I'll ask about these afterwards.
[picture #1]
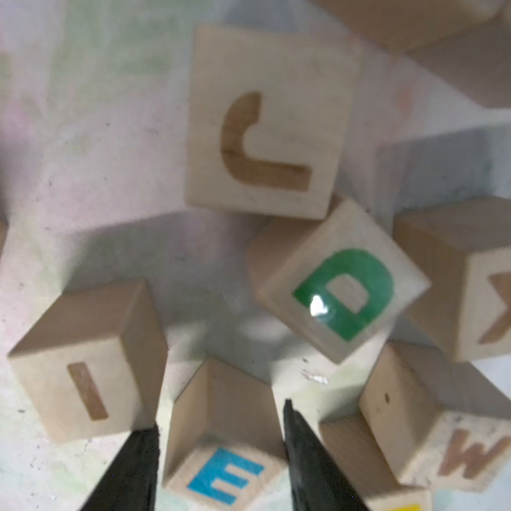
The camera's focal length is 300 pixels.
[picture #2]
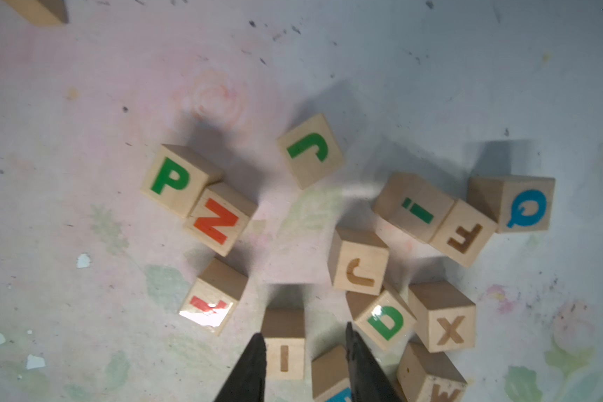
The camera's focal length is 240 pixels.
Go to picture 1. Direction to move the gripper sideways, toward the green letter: right.
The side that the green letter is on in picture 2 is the left.
